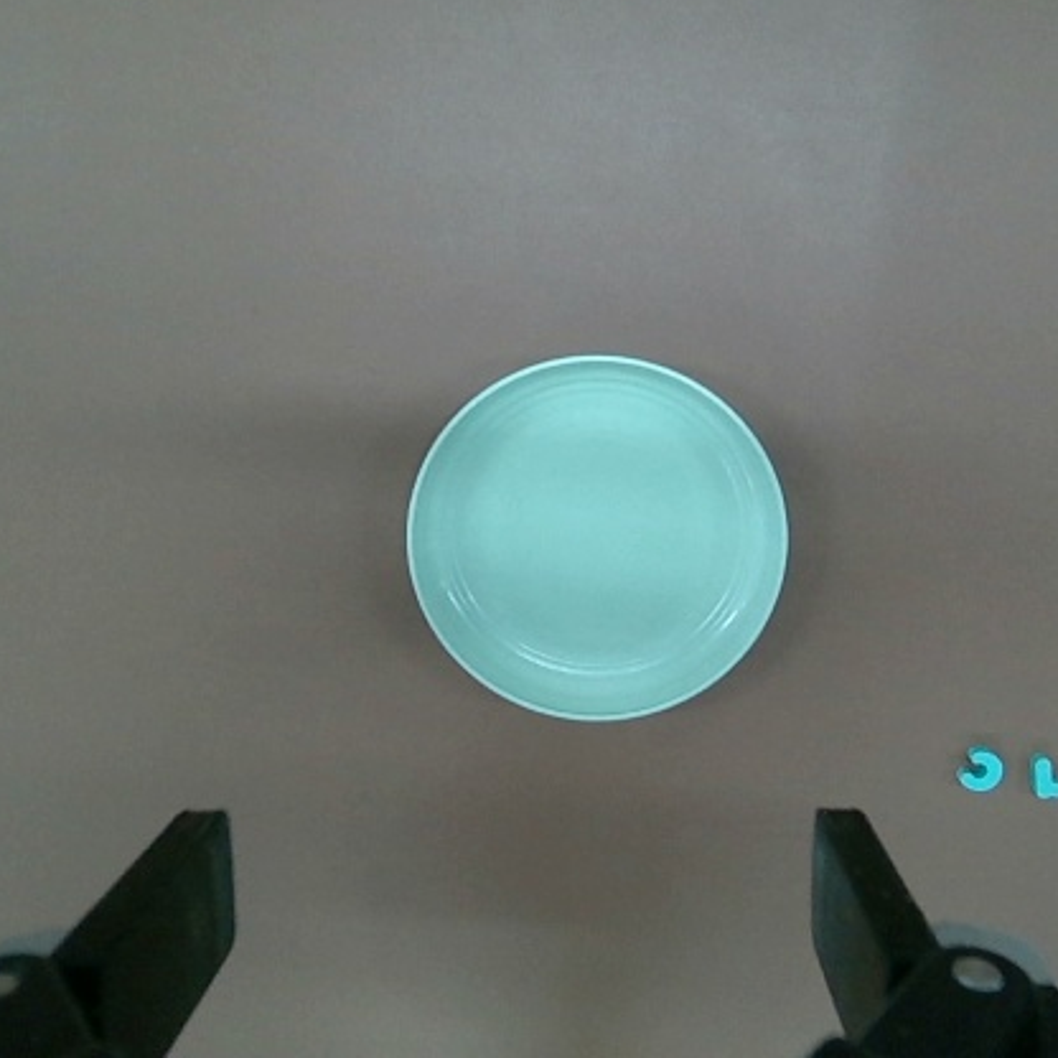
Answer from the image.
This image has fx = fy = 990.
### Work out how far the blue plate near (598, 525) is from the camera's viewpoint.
Roughly 53.3cm from the viewpoint.

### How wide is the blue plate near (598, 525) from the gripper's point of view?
About 19.7cm across.

